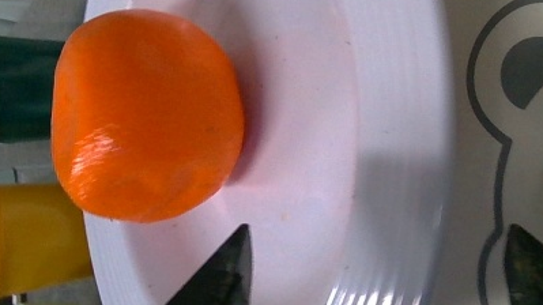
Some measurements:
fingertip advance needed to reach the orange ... 7 centimetres.
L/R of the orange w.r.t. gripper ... Left.
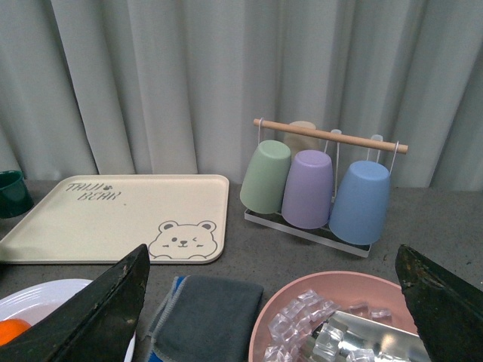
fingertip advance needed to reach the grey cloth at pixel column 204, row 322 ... 16 centimetres.
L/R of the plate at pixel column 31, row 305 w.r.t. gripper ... Left.
